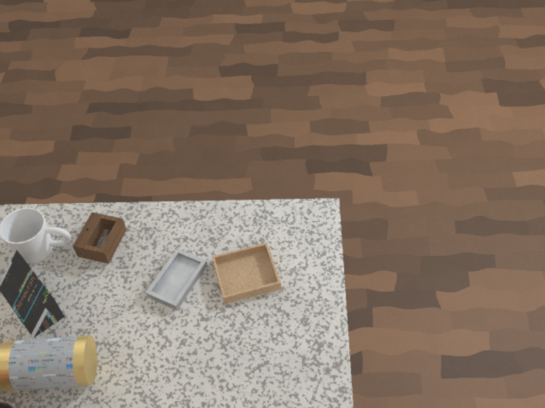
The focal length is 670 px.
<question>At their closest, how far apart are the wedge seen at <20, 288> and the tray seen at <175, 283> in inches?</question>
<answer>5in.</answer>
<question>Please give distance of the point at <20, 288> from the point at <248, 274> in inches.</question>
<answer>14in.</answer>
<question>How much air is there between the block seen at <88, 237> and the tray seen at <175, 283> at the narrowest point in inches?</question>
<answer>4in.</answer>
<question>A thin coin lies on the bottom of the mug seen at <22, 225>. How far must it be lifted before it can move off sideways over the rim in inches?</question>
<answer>2in.</answer>
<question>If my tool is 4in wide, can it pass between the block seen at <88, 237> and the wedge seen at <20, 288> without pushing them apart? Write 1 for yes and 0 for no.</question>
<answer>0</answer>
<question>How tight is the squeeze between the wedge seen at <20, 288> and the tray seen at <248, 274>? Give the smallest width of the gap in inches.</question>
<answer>9in.</answer>
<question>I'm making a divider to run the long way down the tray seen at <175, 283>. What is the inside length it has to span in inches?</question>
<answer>3in.</answer>
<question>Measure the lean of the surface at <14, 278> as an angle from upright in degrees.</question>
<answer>45 degrees.</answer>
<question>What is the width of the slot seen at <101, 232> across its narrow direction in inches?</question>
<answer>1in.</answer>
